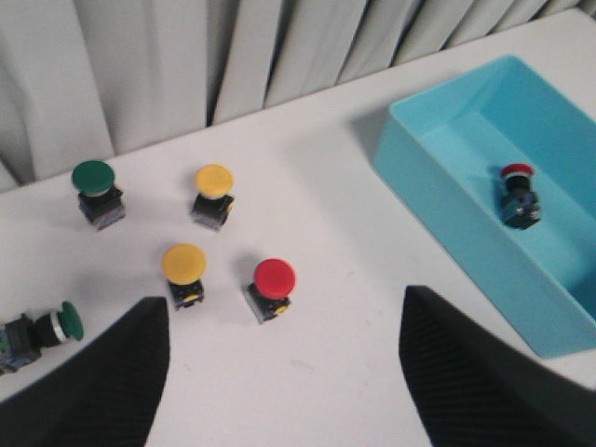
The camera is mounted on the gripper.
In pixel coordinates, is x of the yellow-capped button seen at (184, 261) minus x of the green button seen at (94, 177) negative or positive?
A. negative
B. positive
B.

Suppose a haze effect is added that grows stronger toward the bottom of the picture; which of the yellow-capped button seen at (184, 261) or the green button seen at (94, 177) looks hazier?
A. the yellow-capped button
B. the green button
A.

Which side of the yellow-capped button seen at (184, 261) needs a block so the red-capped button seen at (274, 274) can't slide sideways into it, right or left, from the camera's view?
A. right
B. left
A.

If a laser dot intended for the red-capped button seen at (274, 274) fell on the green button seen at (94, 177), would the dot be off to the left or right of where it should be?
A. right
B. left
B.

